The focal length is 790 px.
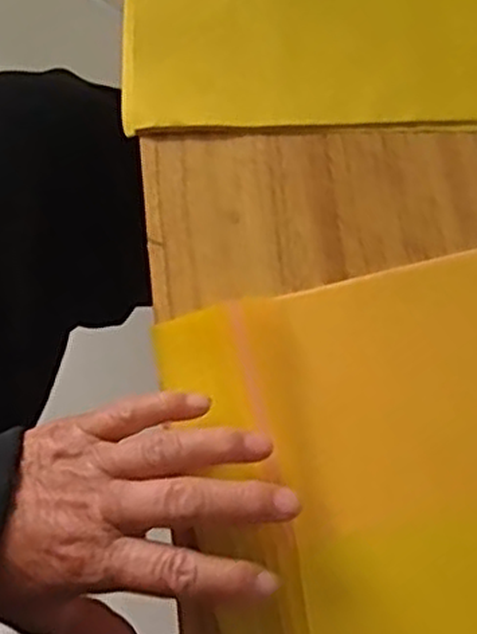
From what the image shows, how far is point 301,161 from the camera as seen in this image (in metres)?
0.405

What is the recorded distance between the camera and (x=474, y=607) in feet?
1.158

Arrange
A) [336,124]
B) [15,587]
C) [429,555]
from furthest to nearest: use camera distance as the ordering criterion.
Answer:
[336,124], [429,555], [15,587]

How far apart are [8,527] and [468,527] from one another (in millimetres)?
202

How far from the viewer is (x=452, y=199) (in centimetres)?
40.0

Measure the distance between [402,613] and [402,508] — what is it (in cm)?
4.4

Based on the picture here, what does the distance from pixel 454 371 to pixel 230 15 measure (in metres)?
0.225

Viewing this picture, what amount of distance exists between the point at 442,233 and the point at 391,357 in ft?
0.234

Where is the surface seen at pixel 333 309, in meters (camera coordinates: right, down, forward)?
(0.046, -0.004, 0.381)

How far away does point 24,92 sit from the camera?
1.484 ft

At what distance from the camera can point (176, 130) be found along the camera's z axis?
1.333ft

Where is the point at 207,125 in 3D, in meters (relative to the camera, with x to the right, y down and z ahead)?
(-0.016, -0.100, 0.407)

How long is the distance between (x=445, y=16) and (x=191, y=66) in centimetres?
14.4

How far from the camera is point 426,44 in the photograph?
423 mm

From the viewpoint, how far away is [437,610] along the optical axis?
1.155 ft

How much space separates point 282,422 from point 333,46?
20.6 cm

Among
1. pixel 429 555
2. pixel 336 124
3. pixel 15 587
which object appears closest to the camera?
pixel 15 587

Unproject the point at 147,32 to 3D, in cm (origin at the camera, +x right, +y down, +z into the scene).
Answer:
(-4.9, -15.4, 42.0)

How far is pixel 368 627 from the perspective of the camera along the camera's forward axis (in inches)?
13.66

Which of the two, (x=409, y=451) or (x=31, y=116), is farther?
(x=31, y=116)

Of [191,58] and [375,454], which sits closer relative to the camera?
[375,454]

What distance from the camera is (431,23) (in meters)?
0.425

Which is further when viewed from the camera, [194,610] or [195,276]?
[195,276]
